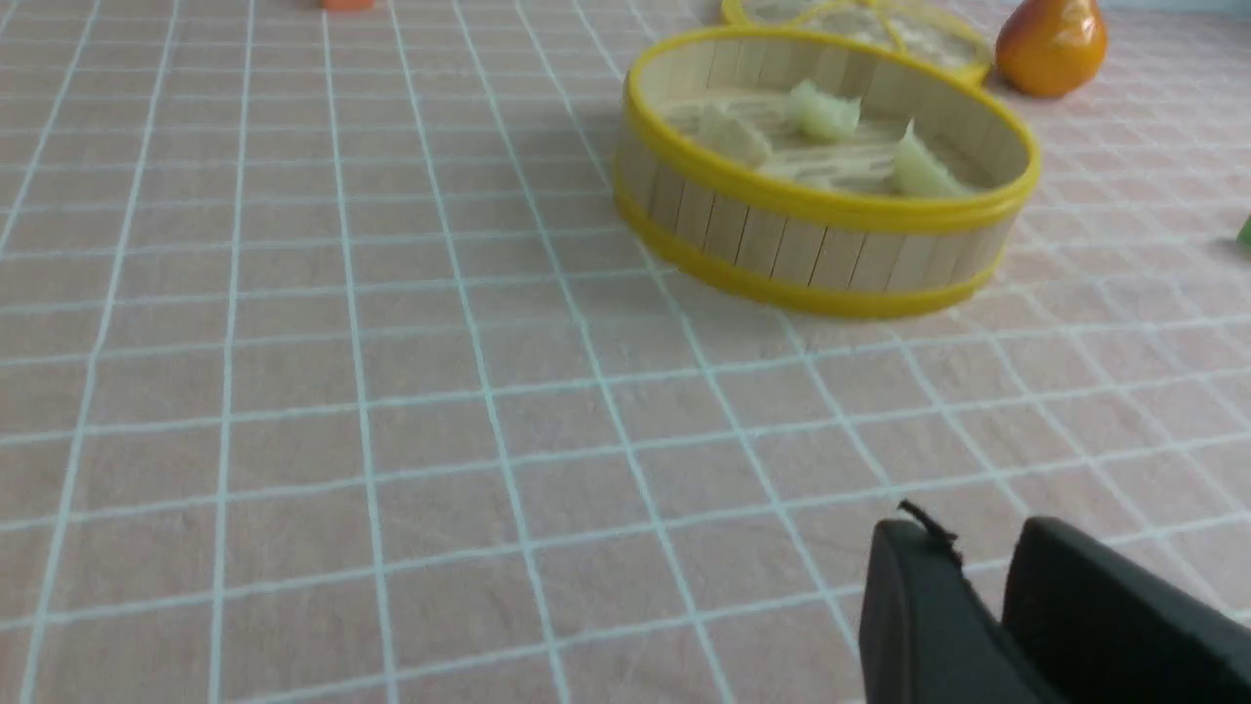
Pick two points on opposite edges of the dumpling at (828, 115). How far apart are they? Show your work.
Physical size ≈ 4.2 cm
Opposite edges: (788, 101), (856, 125)
Apparent size = √((856 − 788)² + (125 − 101)²) = 72 px
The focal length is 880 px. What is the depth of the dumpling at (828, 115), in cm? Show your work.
Distance = focal length × physical size ÷ apparent size = 880 × 4.2 ÷ 72 = 51.3 cm
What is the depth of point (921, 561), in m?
0.102
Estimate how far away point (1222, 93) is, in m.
0.749
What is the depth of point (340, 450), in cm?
32.2
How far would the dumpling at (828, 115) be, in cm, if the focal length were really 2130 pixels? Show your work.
Distance = focal length × physical size ÷ apparent size = 2130 × 4.2 ÷ 72 = 124.2 cm
